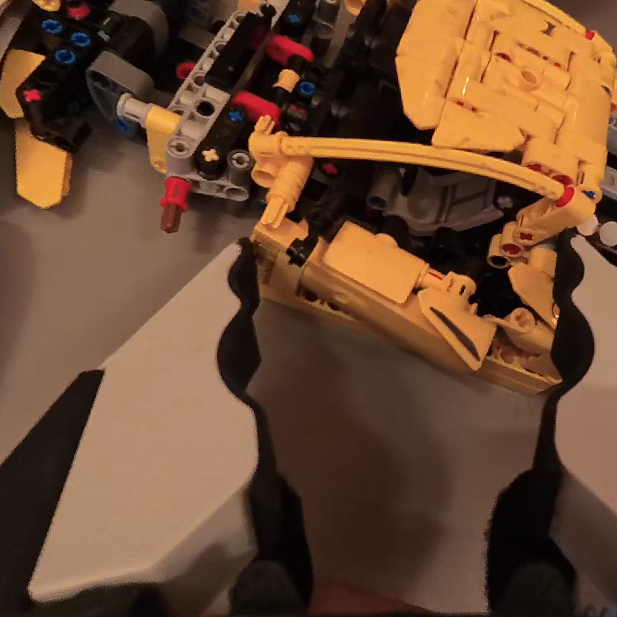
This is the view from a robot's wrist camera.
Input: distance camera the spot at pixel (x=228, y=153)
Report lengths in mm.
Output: 157 mm
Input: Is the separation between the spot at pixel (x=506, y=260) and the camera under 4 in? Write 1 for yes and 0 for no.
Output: 0
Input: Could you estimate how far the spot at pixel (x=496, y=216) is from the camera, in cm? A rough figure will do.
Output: 14 cm
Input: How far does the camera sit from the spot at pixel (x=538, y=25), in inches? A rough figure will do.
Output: 6 in
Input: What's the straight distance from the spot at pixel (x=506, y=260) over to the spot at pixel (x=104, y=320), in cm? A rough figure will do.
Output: 11 cm
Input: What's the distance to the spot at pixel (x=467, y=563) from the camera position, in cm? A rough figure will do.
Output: 15 cm
